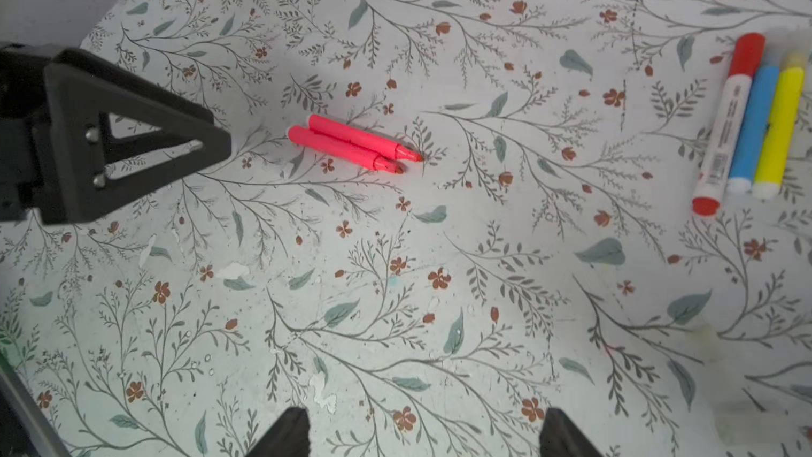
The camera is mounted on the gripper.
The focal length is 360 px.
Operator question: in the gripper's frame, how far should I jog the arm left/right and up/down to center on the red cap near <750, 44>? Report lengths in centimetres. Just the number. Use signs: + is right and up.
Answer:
(25.4, 7.9)
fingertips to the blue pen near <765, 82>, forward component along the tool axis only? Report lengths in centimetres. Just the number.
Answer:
21.4
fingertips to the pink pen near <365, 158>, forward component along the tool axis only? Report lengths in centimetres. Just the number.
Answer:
24.1
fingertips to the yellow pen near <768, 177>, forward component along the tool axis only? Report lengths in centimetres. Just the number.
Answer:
16.5
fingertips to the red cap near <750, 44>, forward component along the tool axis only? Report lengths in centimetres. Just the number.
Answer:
23.8
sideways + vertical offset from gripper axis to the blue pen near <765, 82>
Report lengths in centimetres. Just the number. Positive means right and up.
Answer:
(25.4, 5.6)
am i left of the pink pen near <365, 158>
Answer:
no
